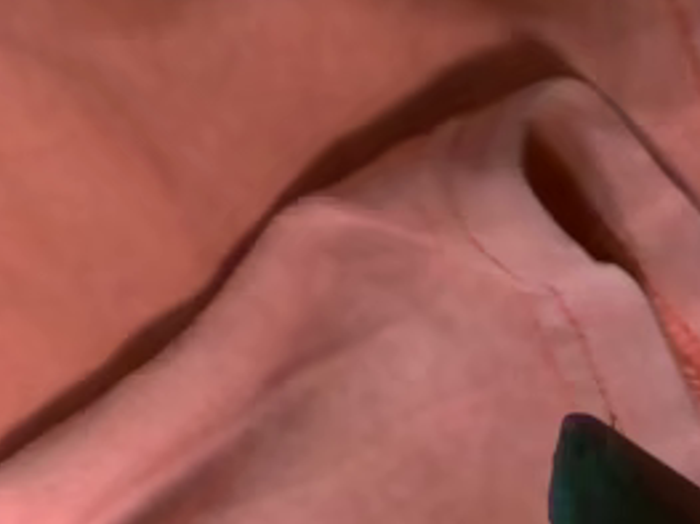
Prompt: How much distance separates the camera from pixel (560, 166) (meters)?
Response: 0.141m.

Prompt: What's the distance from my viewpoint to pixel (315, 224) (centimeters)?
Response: 15.1cm.

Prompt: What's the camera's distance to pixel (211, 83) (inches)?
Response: 5.7in.

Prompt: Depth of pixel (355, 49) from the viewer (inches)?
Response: 5.5in.

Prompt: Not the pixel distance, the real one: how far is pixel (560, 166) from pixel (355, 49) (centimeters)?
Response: 3.7cm.

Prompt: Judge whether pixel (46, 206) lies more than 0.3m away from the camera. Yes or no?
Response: No.

